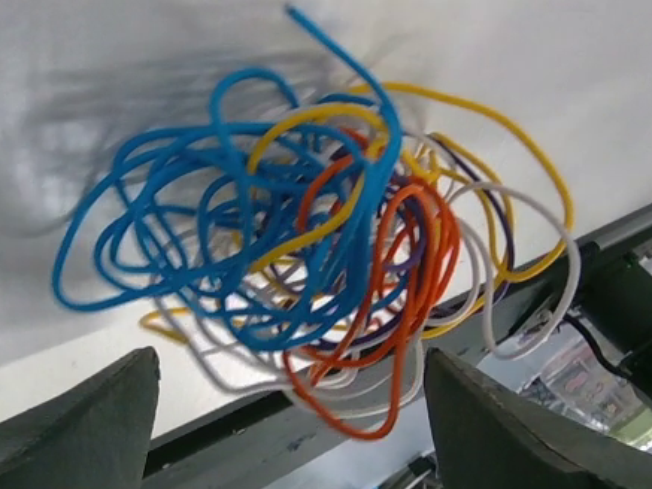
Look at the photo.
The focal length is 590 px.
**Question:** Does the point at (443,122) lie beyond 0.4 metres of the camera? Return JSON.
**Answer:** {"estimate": false}

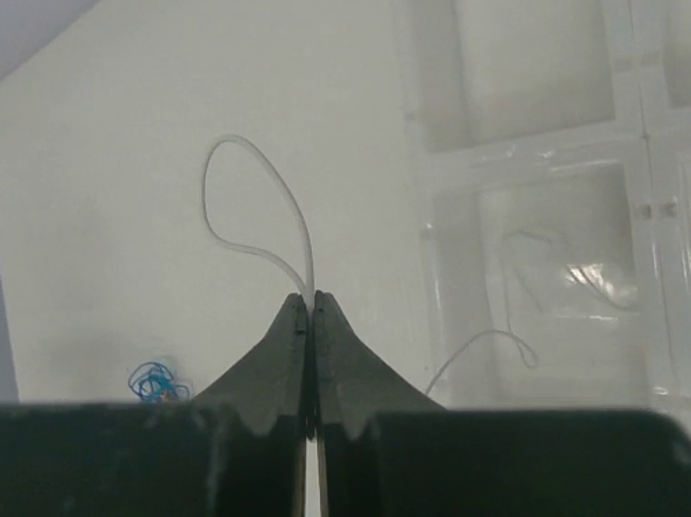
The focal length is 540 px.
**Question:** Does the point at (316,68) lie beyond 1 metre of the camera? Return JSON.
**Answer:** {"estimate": false}

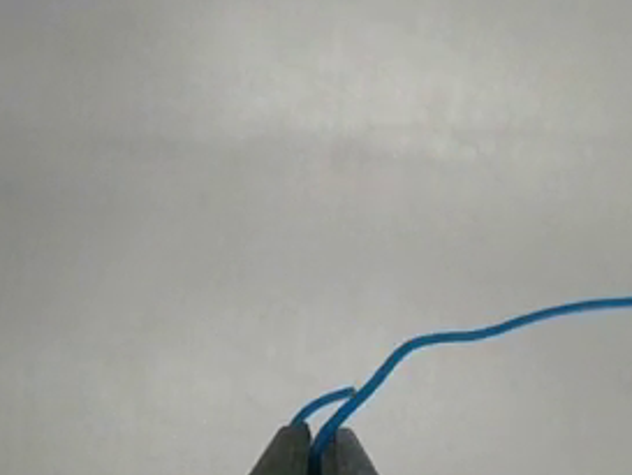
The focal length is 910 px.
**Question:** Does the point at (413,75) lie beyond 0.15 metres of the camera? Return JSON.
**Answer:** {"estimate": true}

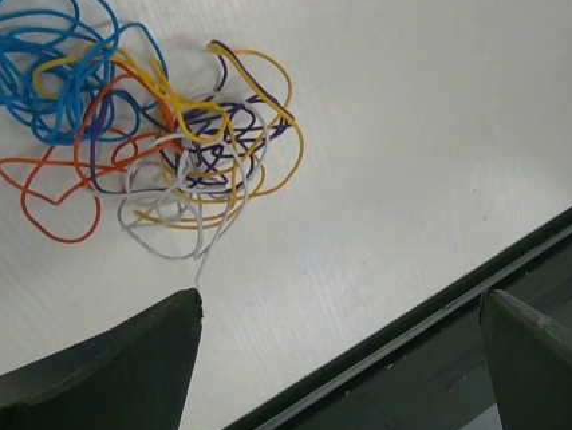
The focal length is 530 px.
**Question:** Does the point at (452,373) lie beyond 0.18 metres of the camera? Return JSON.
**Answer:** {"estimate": true}

